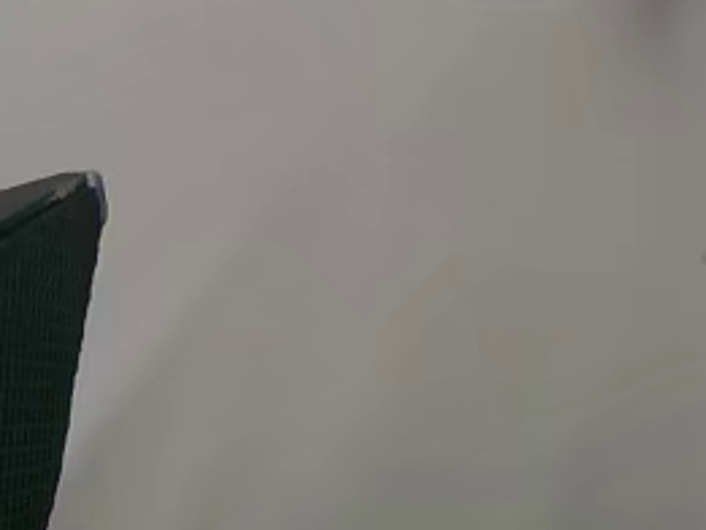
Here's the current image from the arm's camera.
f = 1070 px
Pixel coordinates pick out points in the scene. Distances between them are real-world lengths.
[INFO] Distance (the spot at x=6, y=393, the spot at x=385, y=493): 3.9 inches.
[INFO] distance camera to the spot at x=353, y=488: 6.7 inches.
[INFO] the spot at x=6, y=393 z-depth: 3.1 inches.
[INFO] the spot at x=52, y=415 z distance from camera: 3.5 inches.
[INFO] the spot at x=361, y=425 depth from viewpoint: 7.0 inches.
[INFO] measured distance the spot at x=353, y=488 to the spot at x=52, y=415: 3.4 inches.
